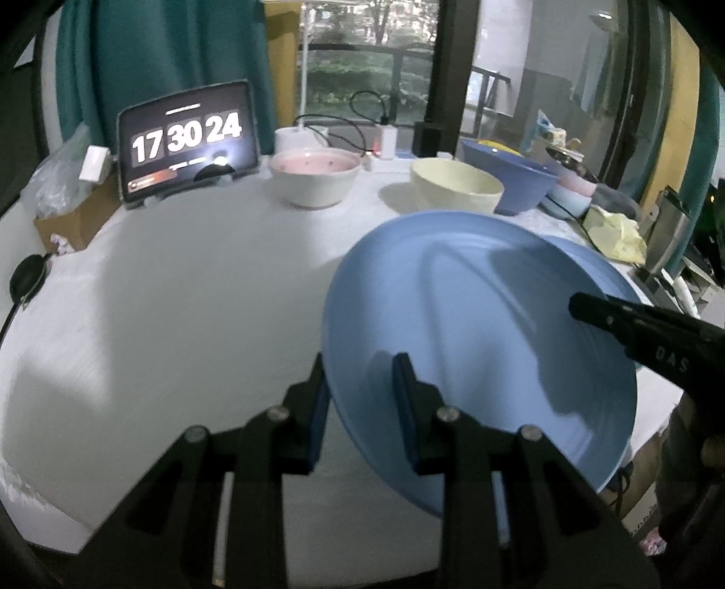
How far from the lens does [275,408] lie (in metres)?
0.08

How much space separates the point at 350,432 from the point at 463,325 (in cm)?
9.1

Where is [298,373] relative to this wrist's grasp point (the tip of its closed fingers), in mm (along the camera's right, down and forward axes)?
(-42, 20, 48)

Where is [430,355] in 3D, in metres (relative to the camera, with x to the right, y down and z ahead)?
(0.035, 0.032, 0.134)

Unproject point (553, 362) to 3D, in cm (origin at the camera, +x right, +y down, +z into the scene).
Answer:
(11.5, 4.2, 13.2)

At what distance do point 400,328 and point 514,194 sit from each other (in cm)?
30.8

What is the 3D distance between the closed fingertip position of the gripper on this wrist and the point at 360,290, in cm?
3.8

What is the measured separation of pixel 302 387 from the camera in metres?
0.09

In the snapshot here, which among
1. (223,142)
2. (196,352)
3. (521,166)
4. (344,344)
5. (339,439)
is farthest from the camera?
(223,142)

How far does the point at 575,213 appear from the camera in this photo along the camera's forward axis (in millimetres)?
359

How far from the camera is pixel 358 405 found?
0.10 meters

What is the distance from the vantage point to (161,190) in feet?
1.09

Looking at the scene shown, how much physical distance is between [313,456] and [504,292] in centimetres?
15.2

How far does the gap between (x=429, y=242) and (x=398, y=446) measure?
0.421 feet

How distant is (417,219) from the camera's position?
0.17 metres

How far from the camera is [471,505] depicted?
44mm

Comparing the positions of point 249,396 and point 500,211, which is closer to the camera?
point 249,396

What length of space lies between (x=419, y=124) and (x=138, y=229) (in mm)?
484

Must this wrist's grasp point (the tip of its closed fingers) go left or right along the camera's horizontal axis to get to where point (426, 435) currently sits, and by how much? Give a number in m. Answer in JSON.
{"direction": "right", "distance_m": 0.020}

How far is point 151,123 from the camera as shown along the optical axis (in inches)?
11.40

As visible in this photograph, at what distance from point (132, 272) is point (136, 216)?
0.513 ft

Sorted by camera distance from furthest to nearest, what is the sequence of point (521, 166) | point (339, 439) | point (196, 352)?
point (521, 166) > point (196, 352) > point (339, 439)

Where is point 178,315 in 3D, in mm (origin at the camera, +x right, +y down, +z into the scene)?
(-154, 19, 199)

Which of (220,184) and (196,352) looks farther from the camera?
(220,184)

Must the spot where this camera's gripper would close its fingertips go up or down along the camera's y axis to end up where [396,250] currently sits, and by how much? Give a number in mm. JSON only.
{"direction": "up", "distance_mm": 61}

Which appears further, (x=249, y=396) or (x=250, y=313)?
(x=250, y=313)

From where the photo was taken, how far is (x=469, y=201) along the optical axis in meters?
0.27
